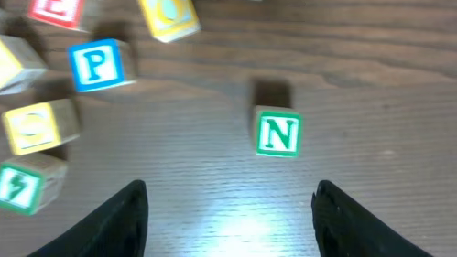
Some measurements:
what's the in-plane offset to the yellow cube at pixel 166,4 from the tool tip's line
Use centimetres.
left by 3.9, then up by 3.9
what's the in-plane offset to the yellow-topped end cube at pixel 1,65 from the tool tip's line
Use centimetres.
left by 14.6, then up by 0.4
From the camera, how far is the green cube at pixel 277,121 in centimetres?
19.7
